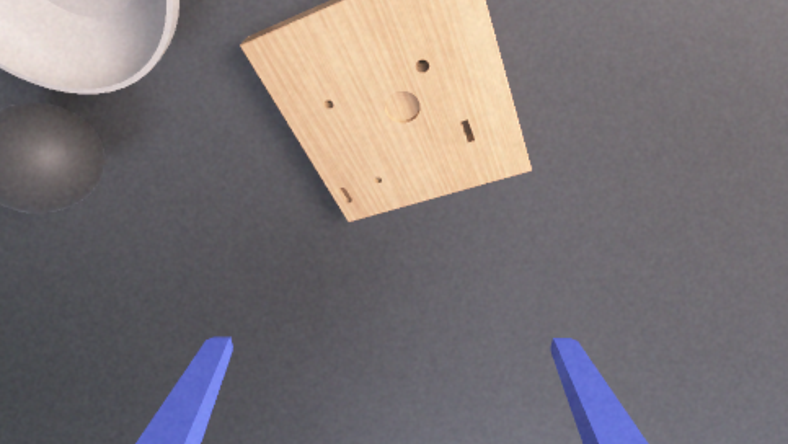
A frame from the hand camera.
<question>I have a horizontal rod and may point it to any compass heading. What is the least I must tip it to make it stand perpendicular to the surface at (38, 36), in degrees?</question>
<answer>53°.</answer>
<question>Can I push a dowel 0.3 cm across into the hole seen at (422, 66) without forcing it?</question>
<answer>Yes.</answer>
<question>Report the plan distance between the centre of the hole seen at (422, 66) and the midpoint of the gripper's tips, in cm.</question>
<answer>1.9 cm.</answer>
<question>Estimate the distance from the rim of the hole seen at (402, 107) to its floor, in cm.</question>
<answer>0.3 cm.</answer>
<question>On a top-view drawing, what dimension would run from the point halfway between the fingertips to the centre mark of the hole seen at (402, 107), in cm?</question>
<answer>0.4 cm.</answer>
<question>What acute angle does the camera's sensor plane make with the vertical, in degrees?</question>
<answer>48°.</answer>
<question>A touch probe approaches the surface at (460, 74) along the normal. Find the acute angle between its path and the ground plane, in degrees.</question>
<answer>90°.</answer>
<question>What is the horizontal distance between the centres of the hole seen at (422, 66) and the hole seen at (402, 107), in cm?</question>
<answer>2.3 cm.</answer>
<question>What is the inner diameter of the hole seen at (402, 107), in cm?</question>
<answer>1.8 cm.</answer>
